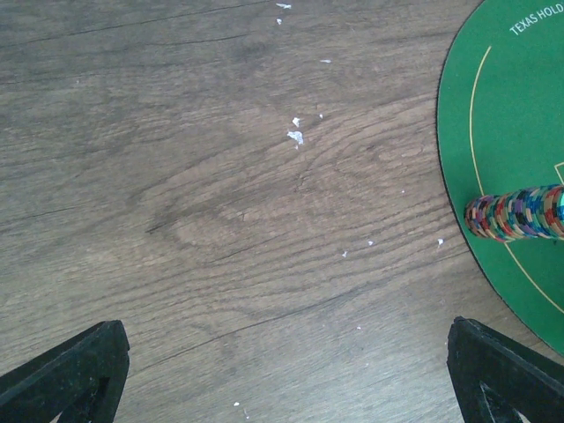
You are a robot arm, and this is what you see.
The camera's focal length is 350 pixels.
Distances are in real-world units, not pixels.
How far does pixel (275, 315) sit from pixel (284, 125)? About 16.7 cm.
Give me the depth of pixel (181, 315). About 26.8 cm.
Which sits further from the lens, pixel (258, 79) or pixel (146, 300)? Pixel (258, 79).
From this vantage point, how far off is pixel (361, 324)? About 28.9 cm.
Find the distance between pixel (337, 186) and the camera. About 31.1 cm.
For this image, determine the depth of pixel (275, 315). About 27.9 cm.
How far off is pixel (284, 125) from whoever took this picture? About 31.4 cm.
